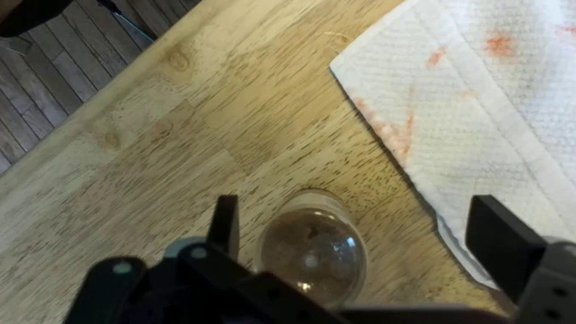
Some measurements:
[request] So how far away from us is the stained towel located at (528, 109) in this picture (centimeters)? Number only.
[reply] 25.9
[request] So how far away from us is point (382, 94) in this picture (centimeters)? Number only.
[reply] 26.2
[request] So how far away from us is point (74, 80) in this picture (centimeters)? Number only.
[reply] 121.2
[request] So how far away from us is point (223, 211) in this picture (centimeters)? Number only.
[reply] 14.0
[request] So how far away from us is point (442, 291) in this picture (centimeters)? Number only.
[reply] 27.0
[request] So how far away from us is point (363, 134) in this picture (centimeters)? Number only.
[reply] 26.9
